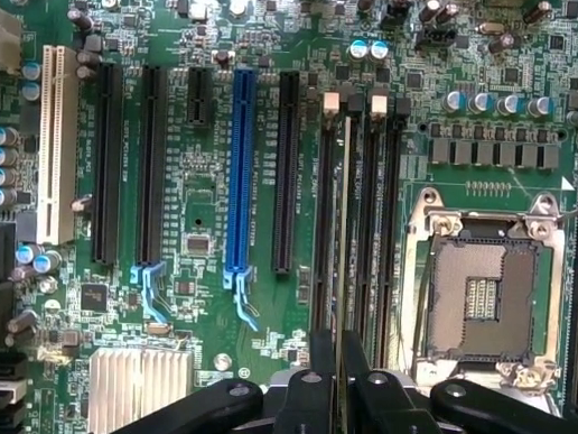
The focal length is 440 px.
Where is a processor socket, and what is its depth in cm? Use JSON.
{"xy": [486, 293], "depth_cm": 20.8}
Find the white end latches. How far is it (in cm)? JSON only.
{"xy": [333, 103], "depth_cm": 18.6}
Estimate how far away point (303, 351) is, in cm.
20.8
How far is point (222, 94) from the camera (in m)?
0.204
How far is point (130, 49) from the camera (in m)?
0.202
